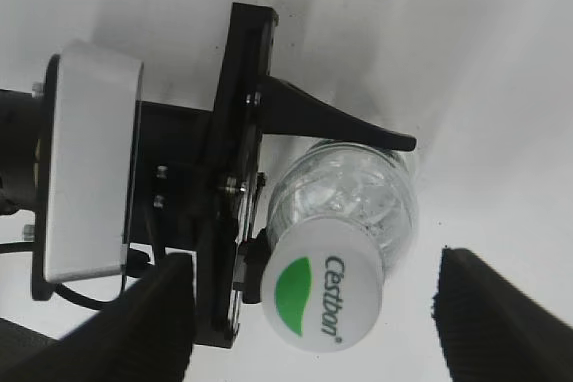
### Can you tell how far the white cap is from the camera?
The scene depth at the white cap is 129 mm.

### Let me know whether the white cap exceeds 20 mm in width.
yes

